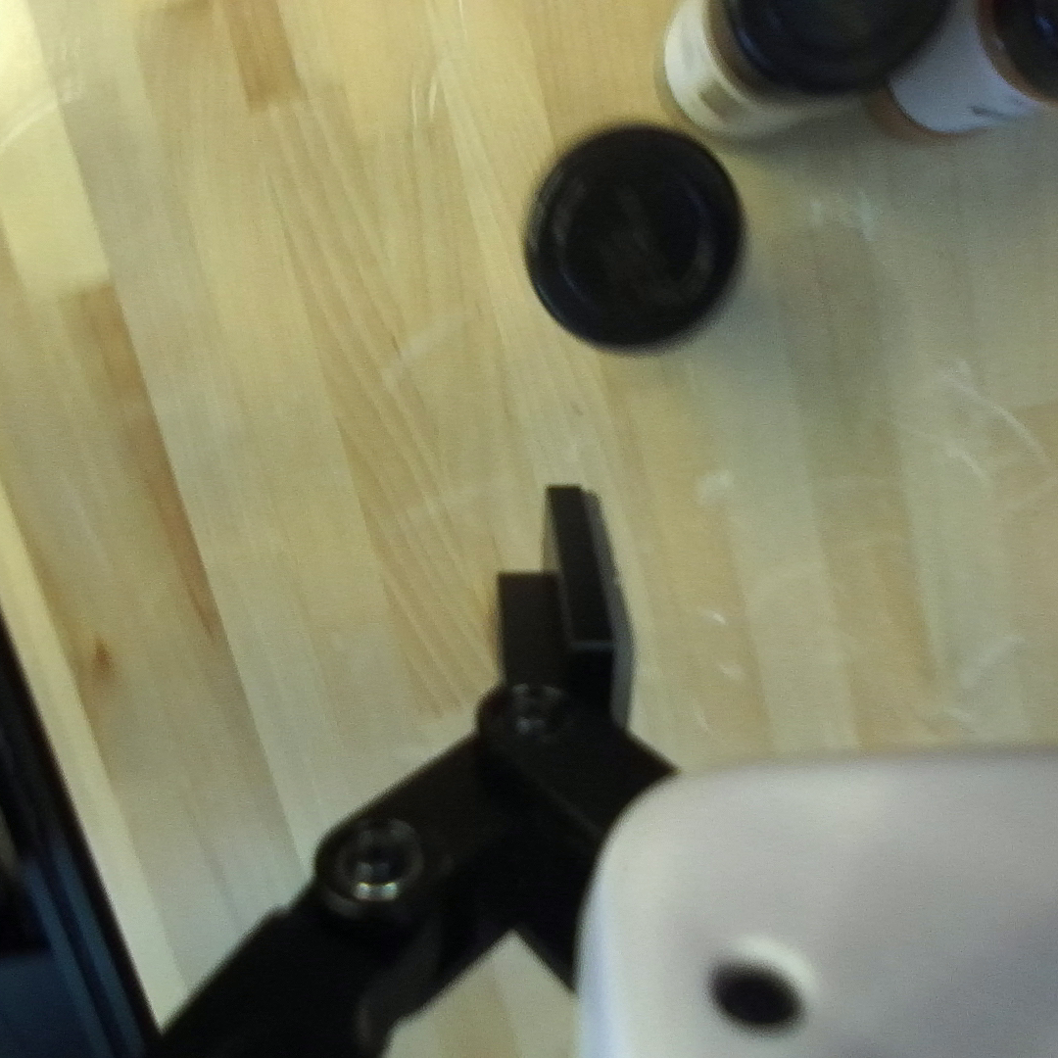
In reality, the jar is 4.4 centimetres wide.
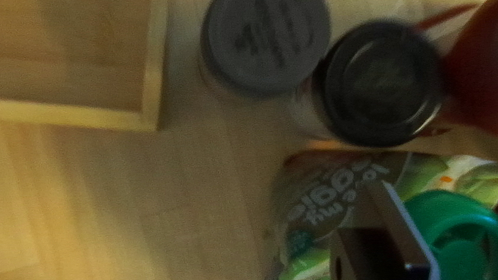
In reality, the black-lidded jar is 4.4 centimetres wide.
